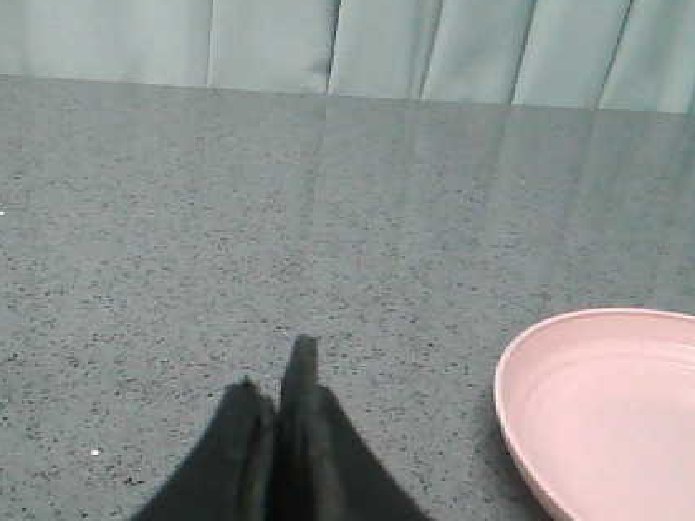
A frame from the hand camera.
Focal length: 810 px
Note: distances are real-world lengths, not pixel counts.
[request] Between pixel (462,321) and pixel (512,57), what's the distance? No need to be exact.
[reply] About 452 mm, straight-line.
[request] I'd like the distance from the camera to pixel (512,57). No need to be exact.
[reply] It's roughly 824 mm from the lens.
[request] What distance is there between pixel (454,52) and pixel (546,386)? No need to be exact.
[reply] The distance is about 491 mm.
